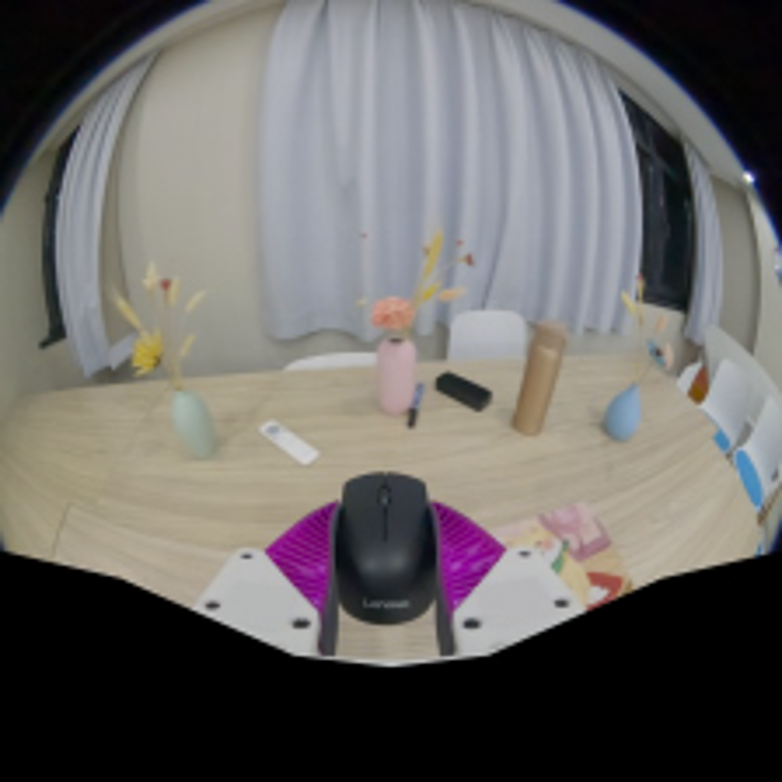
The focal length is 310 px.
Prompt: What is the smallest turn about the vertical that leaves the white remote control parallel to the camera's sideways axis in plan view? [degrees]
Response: 38

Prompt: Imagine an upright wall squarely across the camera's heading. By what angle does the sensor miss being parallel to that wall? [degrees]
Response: 32

